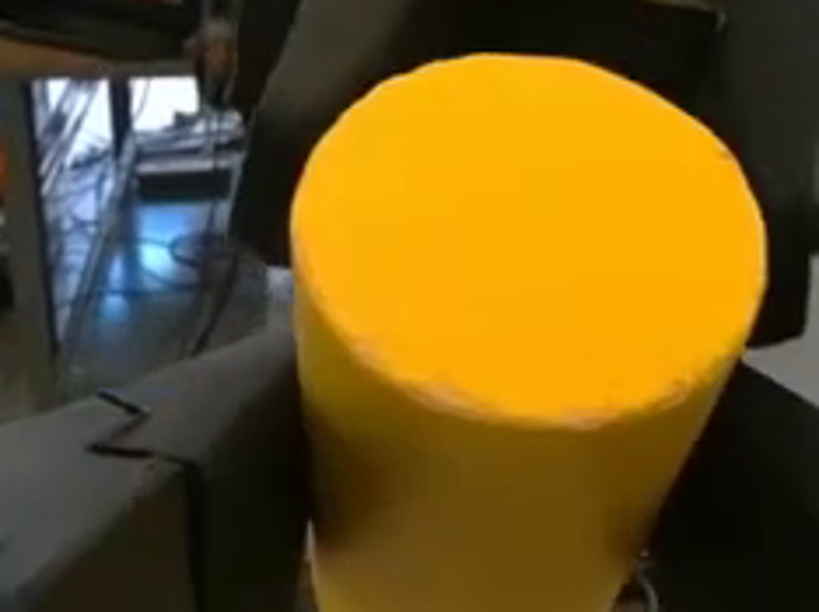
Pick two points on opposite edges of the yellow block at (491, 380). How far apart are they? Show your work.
Real size ≈ 2.9 cm
Edges: (299, 285), (675, 472)
Size in pixels = √((675 - 299)² + (472 - 285)²) = 420 px
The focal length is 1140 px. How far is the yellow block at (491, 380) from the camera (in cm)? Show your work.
Depth = focal length · real size / size in pixels = 1140 · 2.9 / 420 = 7.9 cm
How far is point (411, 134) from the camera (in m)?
0.083
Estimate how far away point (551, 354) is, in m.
0.074
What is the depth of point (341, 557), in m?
0.100
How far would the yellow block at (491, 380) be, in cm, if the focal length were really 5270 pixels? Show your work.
Depth = focal length · real size / size in pixels = 5270 · 2.9 / 420 = 36.4 cm
